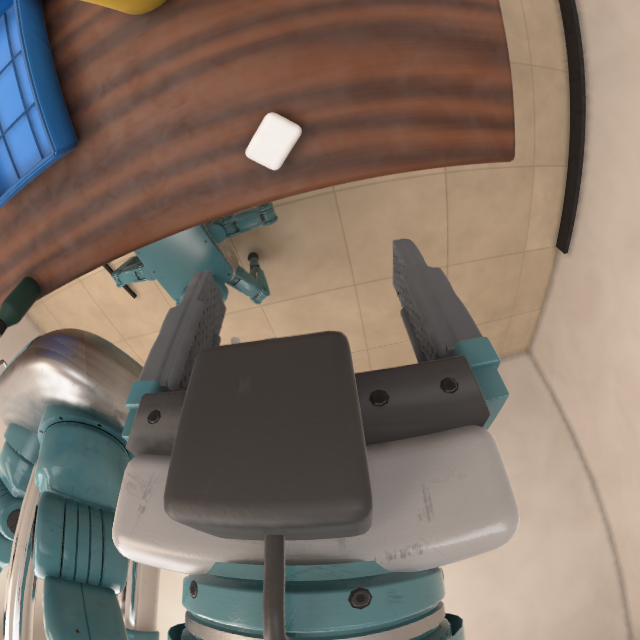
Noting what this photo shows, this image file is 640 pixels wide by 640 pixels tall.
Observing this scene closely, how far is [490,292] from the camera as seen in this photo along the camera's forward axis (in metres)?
1.410

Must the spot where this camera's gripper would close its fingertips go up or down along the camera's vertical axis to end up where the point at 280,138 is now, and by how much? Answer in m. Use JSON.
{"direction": "up", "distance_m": 0.171}

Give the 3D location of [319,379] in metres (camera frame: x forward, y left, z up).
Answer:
(0.048, 0.000, -0.010)

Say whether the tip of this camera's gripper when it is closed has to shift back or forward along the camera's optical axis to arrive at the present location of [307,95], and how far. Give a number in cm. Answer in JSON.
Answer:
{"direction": "forward", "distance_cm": 10.9}

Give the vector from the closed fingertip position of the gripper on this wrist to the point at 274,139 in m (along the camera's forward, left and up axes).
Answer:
(0.124, 0.040, 0.171)

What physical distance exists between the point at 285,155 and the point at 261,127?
42 millimetres

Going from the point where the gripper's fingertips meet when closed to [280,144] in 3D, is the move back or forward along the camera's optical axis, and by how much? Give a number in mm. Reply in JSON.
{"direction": "forward", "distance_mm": 129}

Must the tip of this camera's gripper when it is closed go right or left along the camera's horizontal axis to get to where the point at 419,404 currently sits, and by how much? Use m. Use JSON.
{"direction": "right", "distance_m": 0.032}

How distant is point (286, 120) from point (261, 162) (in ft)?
0.182

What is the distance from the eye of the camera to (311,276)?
4.292 feet

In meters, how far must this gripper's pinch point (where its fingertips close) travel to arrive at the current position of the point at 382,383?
0.096

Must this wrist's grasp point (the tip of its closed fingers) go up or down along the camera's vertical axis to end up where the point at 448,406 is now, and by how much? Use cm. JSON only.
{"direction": "down", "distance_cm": 4.4}

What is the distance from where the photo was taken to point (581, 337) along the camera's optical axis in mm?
1152

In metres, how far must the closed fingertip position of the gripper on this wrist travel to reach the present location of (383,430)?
0.108

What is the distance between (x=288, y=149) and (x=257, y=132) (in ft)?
0.130

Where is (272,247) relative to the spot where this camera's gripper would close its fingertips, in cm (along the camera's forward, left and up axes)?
(104.5, 18.7, 27.5)

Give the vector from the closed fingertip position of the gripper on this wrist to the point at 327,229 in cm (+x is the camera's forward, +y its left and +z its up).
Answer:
(100.4, -3.9, 33.7)

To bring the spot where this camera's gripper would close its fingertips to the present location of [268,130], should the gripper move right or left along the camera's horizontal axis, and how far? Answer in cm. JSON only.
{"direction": "left", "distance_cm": 4.6}

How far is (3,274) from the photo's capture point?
362 millimetres

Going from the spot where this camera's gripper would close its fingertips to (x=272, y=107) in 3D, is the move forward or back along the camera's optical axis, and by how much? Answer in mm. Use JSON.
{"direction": "forward", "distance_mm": 116}
